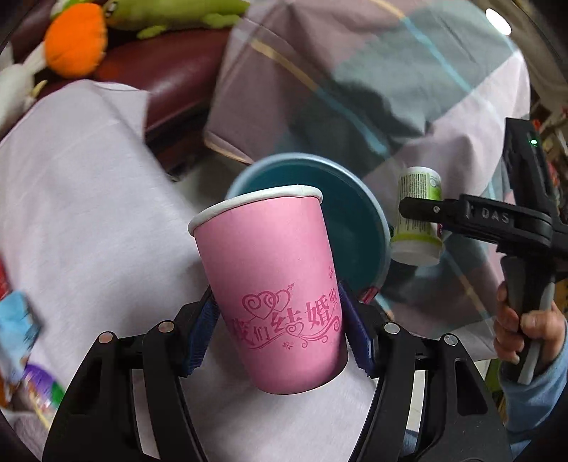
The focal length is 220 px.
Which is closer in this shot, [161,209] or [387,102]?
[161,209]

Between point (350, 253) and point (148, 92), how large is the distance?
53.6 centimetres

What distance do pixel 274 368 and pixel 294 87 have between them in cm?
36.0

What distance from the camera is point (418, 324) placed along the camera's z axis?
389 mm

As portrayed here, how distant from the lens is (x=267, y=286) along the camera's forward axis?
77 millimetres

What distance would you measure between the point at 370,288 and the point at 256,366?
0.214 metres

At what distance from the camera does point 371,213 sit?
0.315 meters

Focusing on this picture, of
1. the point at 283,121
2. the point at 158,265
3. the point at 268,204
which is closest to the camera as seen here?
the point at 268,204

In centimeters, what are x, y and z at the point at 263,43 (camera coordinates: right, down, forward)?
(-2.4, -29.2, 24.6)

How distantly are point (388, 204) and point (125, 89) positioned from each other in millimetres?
569

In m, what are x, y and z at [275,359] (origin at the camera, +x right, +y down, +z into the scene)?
(-0.001, 0.052, 0.078)

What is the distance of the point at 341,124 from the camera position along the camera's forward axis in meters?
0.308

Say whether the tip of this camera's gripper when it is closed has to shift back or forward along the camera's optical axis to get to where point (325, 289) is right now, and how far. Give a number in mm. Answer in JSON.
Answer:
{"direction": "back", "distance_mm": 47}

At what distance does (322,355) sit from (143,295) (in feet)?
0.428

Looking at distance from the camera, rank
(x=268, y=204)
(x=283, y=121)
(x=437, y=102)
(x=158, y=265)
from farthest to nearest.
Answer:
(x=283, y=121) > (x=437, y=102) > (x=158, y=265) > (x=268, y=204)

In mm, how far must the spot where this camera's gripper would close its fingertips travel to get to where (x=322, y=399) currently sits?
107

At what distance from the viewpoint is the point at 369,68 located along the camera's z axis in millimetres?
226

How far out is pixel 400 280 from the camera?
0.375 metres

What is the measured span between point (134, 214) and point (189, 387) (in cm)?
14.3

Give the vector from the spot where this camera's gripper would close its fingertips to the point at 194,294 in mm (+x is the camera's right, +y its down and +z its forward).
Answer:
(-60, 11, 15)

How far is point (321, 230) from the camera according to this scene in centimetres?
9.2

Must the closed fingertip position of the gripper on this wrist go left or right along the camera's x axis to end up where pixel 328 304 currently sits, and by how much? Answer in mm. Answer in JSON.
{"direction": "right", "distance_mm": 20}

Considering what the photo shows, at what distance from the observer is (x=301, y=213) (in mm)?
85

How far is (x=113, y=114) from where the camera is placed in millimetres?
198

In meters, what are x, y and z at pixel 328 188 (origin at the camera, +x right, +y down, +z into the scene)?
(0.084, -0.071, 0.353)

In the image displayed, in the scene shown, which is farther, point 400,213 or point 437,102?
point 437,102

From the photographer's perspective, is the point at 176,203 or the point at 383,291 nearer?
the point at 176,203
